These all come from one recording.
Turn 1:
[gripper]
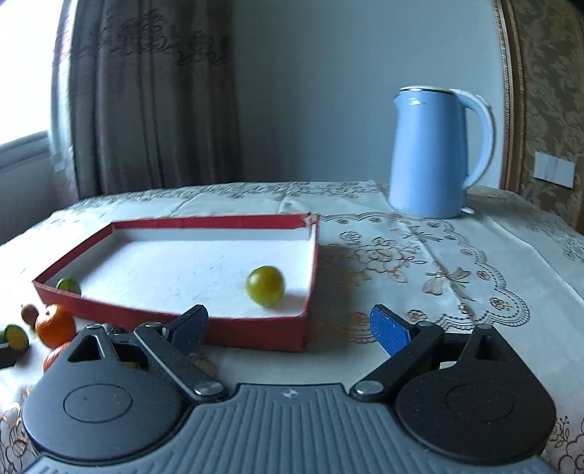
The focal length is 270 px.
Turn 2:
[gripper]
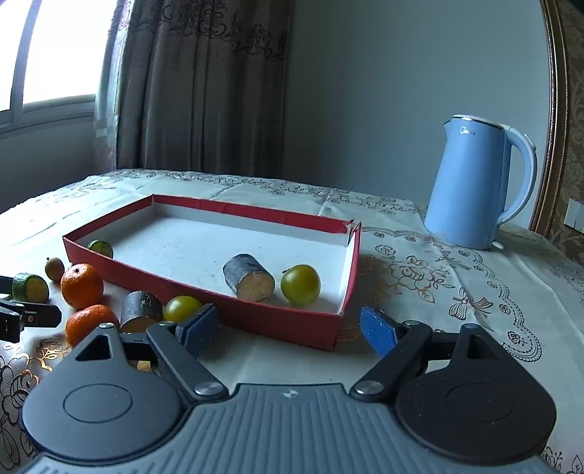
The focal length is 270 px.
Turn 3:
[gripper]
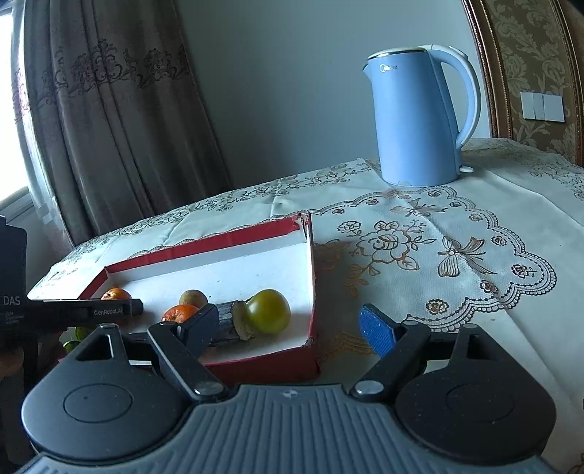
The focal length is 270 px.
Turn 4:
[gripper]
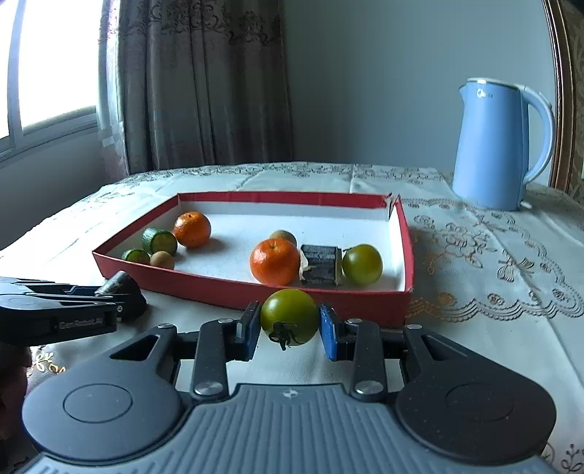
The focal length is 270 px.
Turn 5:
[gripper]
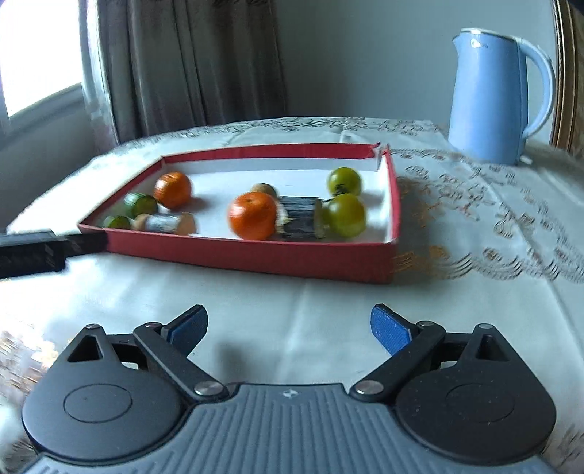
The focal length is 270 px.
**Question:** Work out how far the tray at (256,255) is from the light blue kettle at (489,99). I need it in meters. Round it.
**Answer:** 0.43

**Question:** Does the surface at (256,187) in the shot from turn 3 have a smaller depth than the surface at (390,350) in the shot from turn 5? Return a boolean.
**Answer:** False

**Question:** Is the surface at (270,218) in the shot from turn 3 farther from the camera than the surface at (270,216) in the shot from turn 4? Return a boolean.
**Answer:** True

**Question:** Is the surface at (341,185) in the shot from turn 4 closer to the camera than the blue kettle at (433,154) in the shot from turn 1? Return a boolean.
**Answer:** False

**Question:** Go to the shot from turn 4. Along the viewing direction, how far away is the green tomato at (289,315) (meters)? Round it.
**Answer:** 0.12

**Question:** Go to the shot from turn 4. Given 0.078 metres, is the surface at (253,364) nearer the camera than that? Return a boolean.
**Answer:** False

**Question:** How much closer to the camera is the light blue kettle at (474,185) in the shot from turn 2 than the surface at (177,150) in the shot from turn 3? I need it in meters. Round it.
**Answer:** 0.78

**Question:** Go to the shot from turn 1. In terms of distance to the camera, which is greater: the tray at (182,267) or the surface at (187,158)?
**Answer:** surface at (187,158)

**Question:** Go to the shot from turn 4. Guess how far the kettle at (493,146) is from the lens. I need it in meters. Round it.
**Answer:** 0.35

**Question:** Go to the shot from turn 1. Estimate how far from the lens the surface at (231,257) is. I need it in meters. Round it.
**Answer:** 0.32

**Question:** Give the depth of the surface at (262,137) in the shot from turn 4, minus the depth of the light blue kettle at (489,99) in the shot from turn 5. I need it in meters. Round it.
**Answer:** 0.96

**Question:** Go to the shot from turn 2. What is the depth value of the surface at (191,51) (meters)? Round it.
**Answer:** 0.81

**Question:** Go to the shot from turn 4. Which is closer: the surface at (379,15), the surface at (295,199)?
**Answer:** surface at (295,199)

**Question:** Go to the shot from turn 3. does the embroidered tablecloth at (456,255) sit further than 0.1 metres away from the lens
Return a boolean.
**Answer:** True

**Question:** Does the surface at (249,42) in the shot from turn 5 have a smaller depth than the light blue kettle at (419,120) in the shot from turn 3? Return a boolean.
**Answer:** False

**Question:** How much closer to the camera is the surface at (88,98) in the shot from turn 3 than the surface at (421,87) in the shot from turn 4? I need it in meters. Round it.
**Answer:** 0.21

